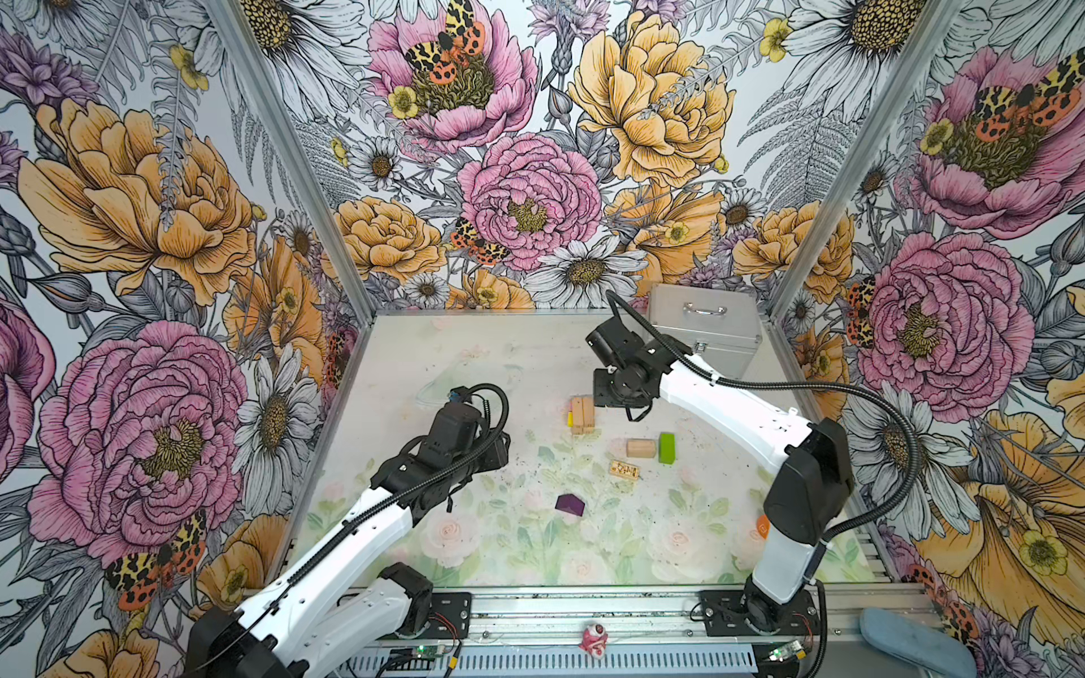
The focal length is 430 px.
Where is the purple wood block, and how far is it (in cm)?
(573, 505), 87.7 cm
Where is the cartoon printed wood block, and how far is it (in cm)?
(625, 470), 91.7 cm
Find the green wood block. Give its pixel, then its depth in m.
(667, 443), 0.945 m
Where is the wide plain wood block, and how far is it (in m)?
(636, 448), 0.935 m
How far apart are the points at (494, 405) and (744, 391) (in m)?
0.637
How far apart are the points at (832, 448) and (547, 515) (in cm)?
54.8
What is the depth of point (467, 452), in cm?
63.6
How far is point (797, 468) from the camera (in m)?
0.450
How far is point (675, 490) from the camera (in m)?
0.906
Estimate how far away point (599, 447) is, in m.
0.976
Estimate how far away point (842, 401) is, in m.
1.000
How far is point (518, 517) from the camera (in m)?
0.866
